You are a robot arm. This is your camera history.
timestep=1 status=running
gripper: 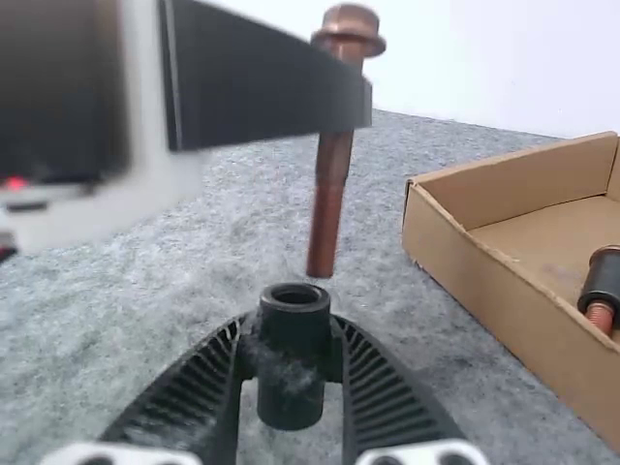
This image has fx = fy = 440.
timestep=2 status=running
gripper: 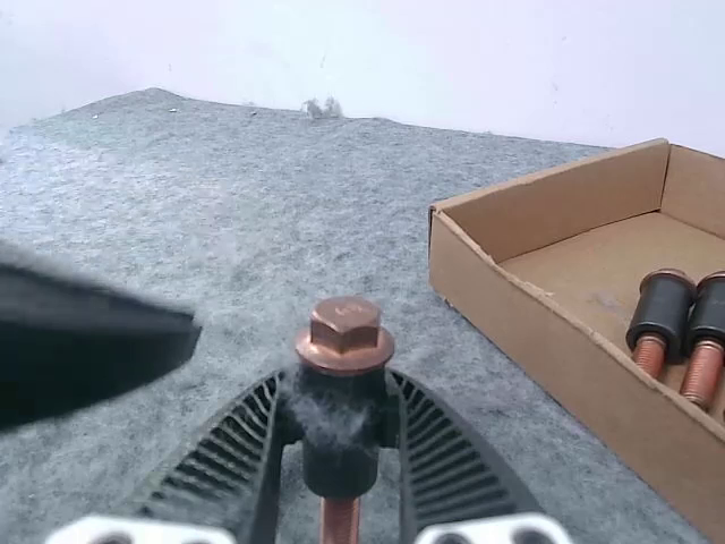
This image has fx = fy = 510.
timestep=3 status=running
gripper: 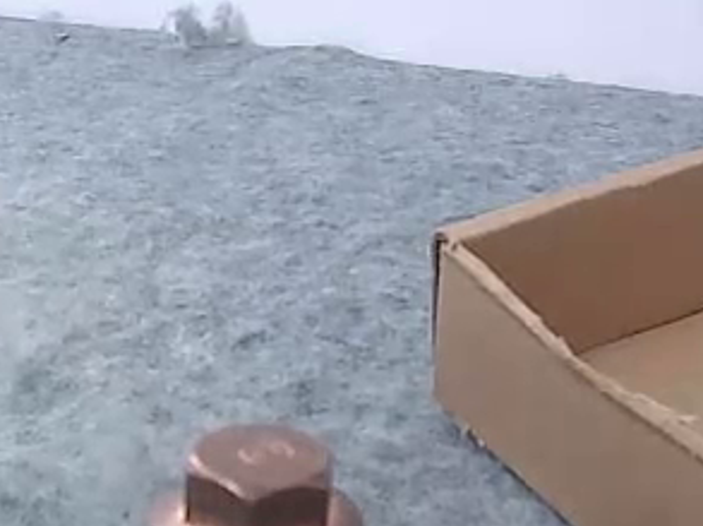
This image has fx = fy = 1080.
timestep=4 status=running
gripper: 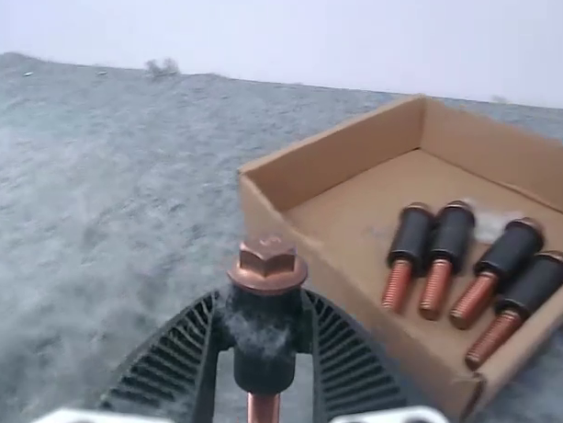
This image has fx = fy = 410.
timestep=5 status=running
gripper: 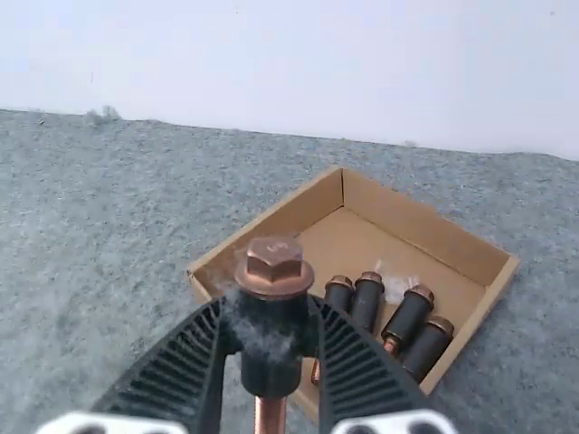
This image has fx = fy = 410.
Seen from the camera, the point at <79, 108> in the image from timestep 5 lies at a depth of nineteen inches.
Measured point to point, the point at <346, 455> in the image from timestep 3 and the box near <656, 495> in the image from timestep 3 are three inches apart.
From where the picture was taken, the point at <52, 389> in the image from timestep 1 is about seven inches away.
